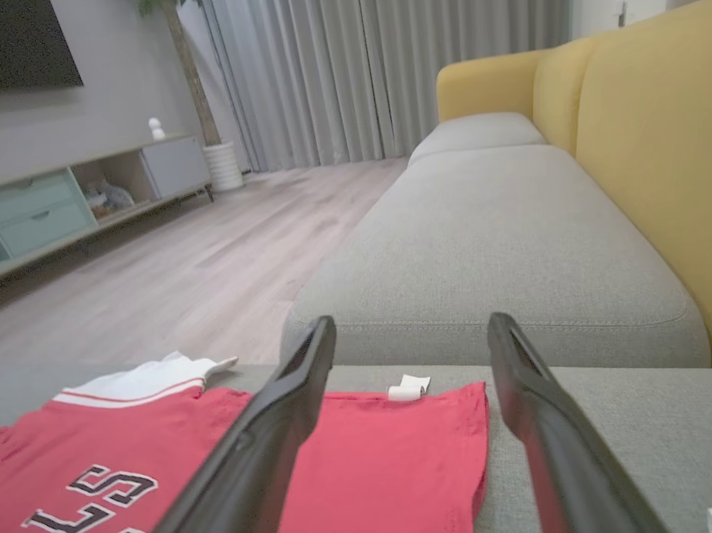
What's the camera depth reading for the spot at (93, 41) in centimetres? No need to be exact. 265
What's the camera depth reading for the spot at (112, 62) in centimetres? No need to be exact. 276
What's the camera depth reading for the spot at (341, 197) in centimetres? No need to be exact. 252
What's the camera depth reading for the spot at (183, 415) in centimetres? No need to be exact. 32
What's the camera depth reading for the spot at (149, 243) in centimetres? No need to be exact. 233
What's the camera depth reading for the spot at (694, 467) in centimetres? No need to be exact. 19
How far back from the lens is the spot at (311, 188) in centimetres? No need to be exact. 294
